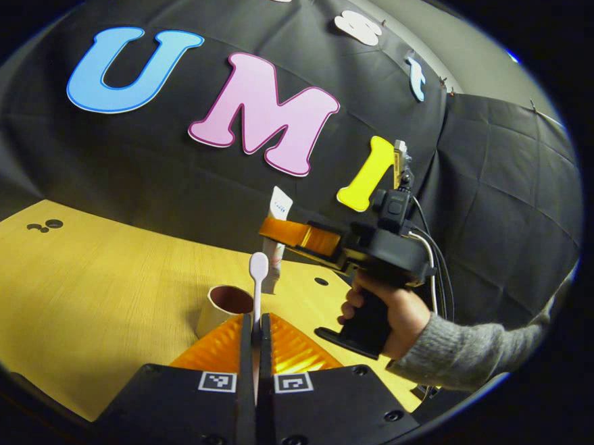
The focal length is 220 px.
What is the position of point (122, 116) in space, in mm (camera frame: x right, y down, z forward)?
(-397, -295, 329)

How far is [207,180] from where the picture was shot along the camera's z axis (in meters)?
0.52

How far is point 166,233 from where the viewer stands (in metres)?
0.55

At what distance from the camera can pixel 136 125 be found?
36.2cm

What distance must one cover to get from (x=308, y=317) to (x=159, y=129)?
0.63 m

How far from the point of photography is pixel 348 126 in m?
0.61

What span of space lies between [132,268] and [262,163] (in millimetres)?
442

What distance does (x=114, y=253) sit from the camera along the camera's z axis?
35.3 cm

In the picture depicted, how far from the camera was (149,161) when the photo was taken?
42.7cm

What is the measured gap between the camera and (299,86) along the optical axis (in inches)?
19.31

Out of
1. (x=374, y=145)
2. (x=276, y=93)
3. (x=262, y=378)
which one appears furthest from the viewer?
(x=374, y=145)

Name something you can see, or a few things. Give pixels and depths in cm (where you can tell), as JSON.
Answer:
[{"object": "yellow wooden desktop", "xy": [97, 297], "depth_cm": 22.4}, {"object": "slim white plastic toothbrush", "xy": [257, 280]}]

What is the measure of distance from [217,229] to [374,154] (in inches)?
23.48

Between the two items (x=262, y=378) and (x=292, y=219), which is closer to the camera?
(x=262, y=378)

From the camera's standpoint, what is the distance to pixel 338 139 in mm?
622

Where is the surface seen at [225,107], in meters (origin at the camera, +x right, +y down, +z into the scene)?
(-0.163, -0.325, 0.441)

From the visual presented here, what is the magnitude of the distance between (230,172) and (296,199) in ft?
0.73

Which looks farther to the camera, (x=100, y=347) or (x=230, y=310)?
(x=230, y=310)
